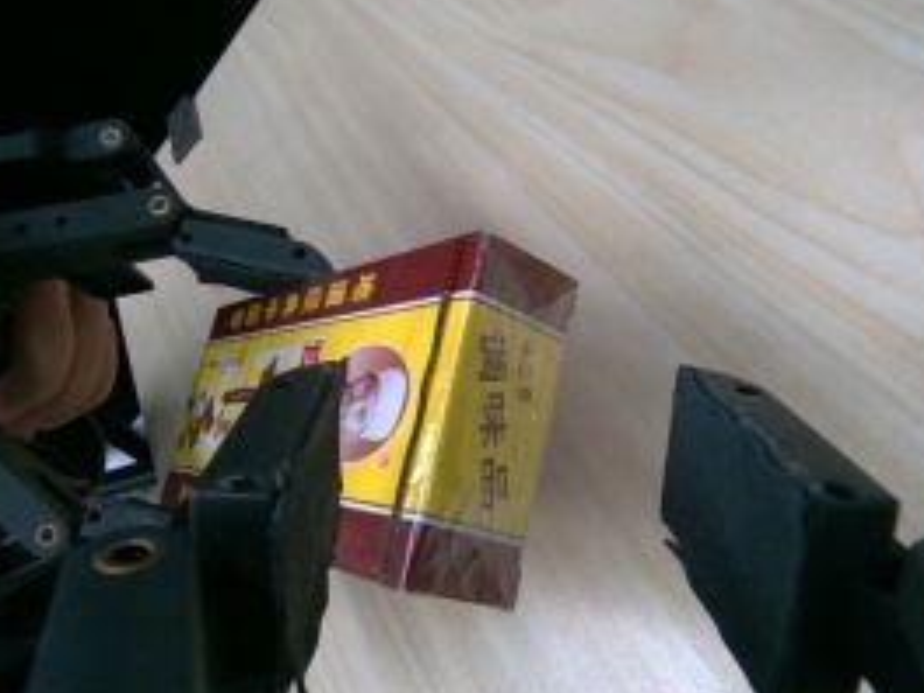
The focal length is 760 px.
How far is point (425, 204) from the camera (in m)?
0.254
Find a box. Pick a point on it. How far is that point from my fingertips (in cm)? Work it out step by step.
Where the fingertips would meet: pixel (490, 408), depth ≈ 11.2 cm
Box: pixel (442, 407), depth ≈ 11.9 cm
Ahead = object depth − fingertip depth = 11.9 − 11.2 = 0.7 cm
Right of the fingertips ≈ -0.7 cm
Down from the fingertips ≈ 0.0 cm
Straight-line distance = √(ahead² + right² + down²) = √(0.7² + (-0.7)² + 0.0²) = 1.0 cm
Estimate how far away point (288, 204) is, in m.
0.315
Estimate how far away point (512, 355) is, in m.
0.126
